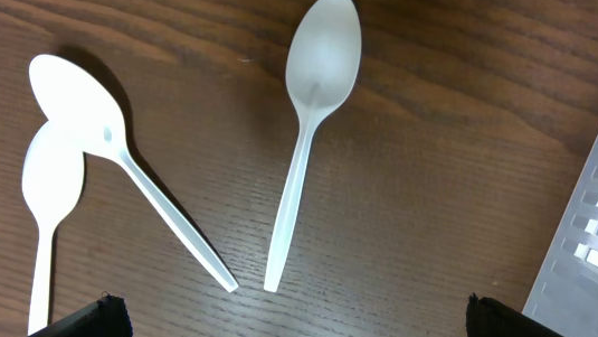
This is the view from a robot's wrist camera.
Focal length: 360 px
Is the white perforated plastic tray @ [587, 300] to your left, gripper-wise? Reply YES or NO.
NO.

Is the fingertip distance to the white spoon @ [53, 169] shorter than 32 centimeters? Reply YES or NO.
YES.

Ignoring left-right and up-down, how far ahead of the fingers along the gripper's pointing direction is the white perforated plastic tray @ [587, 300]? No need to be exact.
6 centimeters or so.

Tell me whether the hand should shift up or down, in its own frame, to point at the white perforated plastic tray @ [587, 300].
Go down.

